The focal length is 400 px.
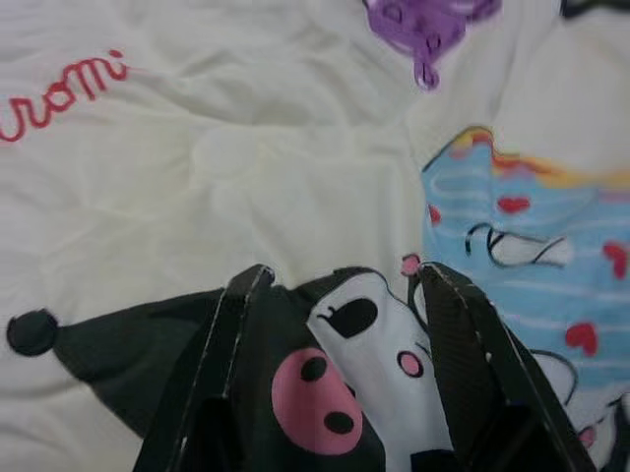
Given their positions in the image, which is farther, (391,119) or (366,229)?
(391,119)

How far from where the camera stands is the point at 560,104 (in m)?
0.24

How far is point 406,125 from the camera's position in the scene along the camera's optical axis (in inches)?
7.95

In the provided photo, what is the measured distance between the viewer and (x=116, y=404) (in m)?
0.14

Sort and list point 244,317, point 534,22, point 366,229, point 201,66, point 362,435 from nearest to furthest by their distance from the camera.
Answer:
point 244,317 < point 362,435 < point 366,229 < point 201,66 < point 534,22

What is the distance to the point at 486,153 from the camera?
19.5cm

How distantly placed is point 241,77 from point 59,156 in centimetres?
11.1

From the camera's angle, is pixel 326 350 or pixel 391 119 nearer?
pixel 326 350

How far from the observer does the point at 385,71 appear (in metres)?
0.24

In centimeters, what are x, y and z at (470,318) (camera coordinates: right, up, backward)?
(3.1, -1.7, -8.2)

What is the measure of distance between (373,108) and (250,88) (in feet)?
0.26

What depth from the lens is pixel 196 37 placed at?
0.25 meters

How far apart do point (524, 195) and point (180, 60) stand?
0.688 ft

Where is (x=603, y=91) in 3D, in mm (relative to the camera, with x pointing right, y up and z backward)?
(182, 92, -256)

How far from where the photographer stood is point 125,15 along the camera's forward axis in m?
0.25

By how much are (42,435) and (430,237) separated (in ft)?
0.55

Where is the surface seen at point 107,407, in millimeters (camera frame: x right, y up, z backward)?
(-75, -61, -144)

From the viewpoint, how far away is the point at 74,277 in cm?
16.3

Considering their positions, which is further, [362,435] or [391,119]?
[391,119]

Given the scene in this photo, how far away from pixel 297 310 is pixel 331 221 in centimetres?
3.9

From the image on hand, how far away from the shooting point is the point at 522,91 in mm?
238

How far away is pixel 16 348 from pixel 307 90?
186mm

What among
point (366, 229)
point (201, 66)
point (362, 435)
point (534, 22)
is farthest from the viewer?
point (534, 22)
